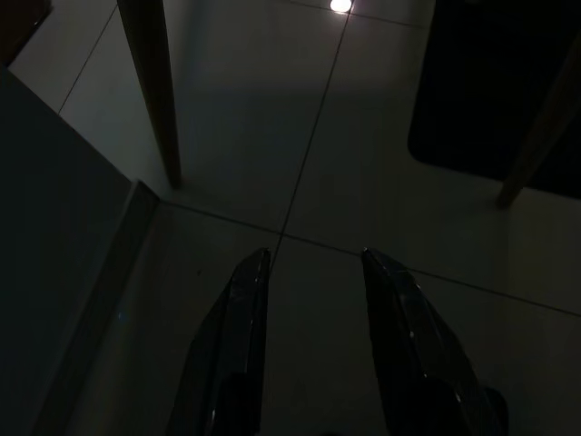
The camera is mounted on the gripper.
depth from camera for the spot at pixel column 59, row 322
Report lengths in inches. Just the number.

23

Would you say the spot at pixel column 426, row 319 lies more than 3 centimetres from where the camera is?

Yes.

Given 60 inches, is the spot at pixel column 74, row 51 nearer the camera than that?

Yes.

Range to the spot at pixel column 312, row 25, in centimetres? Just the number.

90

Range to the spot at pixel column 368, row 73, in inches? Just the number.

34

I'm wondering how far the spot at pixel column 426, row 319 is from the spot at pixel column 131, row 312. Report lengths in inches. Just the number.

29

